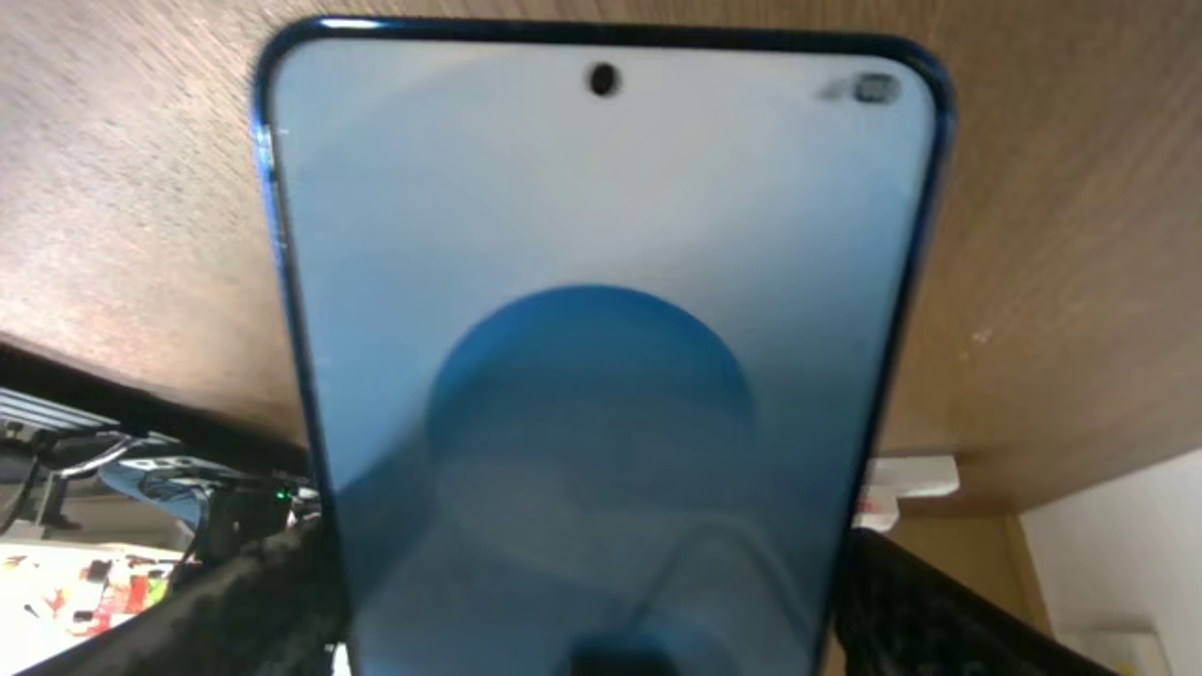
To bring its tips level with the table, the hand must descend 115 mm.
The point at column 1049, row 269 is 0 mm above the table.
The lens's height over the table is 124 mm.
